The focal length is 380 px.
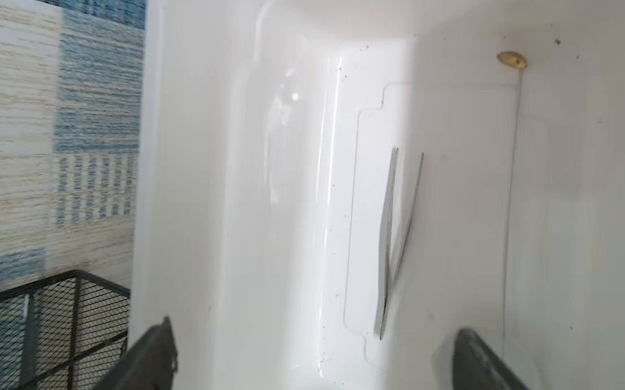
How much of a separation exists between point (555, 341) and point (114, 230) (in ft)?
1.366

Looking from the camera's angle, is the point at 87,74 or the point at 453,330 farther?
the point at 87,74

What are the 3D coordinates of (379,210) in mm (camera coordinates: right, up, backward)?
(53, -9, -311)

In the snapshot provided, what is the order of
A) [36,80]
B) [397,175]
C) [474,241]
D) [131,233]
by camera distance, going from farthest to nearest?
[131,233], [36,80], [397,175], [474,241]

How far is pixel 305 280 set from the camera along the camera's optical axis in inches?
12.74

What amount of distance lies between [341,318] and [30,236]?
0.961 ft

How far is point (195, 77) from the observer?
0.197 meters

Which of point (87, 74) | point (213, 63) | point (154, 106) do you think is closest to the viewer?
point (154, 106)

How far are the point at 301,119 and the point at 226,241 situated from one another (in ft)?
0.334

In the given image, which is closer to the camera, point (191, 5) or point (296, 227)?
point (191, 5)

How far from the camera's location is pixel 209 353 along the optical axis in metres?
0.243

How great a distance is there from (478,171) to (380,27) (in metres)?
0.120

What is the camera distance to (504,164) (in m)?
0.262

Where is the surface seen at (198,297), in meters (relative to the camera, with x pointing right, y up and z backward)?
(-0.065, -0.052, -0.228)

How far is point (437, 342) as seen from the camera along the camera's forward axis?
0.301 metres

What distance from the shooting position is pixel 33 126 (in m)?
0.340

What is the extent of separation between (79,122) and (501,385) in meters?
0.412

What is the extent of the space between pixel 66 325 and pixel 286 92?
0.308 meters

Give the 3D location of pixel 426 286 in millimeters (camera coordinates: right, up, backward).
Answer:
(86, -62, -299)

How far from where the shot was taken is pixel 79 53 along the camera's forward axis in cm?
35.8

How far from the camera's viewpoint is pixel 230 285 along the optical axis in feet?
0.811

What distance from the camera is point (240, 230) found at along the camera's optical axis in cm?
24.6
